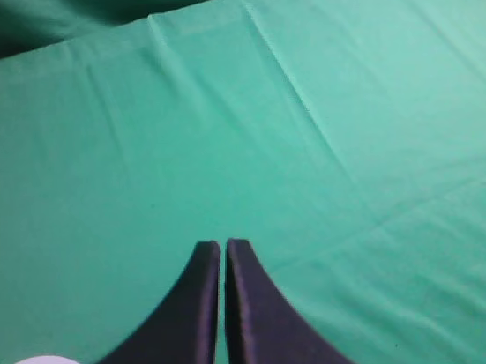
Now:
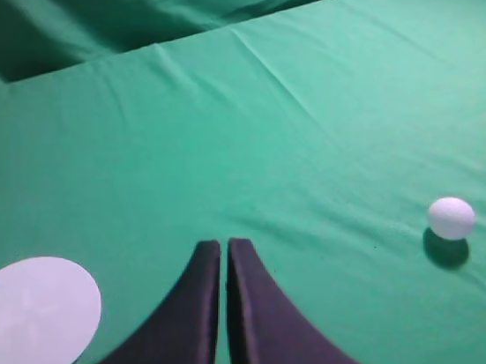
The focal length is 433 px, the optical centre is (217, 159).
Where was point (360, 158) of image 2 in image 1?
[386, 220]
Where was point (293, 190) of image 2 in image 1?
[312, 263]
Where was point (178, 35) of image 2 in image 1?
[175, 0]
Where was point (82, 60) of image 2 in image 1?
[59, 37]
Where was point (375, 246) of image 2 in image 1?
[397, 345]
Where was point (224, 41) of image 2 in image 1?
[233, 21]
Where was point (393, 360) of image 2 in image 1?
out of view
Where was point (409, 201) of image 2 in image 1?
[435, 286]
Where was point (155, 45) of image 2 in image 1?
[149, 20]
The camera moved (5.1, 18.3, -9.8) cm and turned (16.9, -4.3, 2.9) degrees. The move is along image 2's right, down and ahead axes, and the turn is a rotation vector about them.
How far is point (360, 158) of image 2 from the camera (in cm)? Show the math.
In image 1: (386, 220)
Lens distortion: small
Without the rotation = (386, 220) rotated by (-16.9, 4.3, -2.9) degrees = (449, 354)
Parallax in y = 354 − 158 = 196 px
Pixels from centre = 354 − 159 = 195 px
Depth = (focal length × move down − pixels from centre × move ahead) / parallax = (433 × 18.3 − 195 × (-9.8)) / 196 = (7923.9 − (-1911)) / 196 = 9834.9 / 196 = 50.2 cm
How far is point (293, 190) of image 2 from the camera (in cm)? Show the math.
In image 1: (312, 263)
Lens distortion: small
Without the rotation = (312, 263) rotated by (-16.9, 4.3, -2.9) degrees = (371, 410)
Parallax in y = 410 − 190 = 220 px
Pixels from centre = 410 − 159 = 251 px
Depth = (focal length × move down − pixels from centre × move ahead) / parallax = (433 × 18.3 − 251 × (-9.8)) / 220 = (7923.9 − (-2459.8)) / 220 = 10383.7 / 220 = 47.2 cm
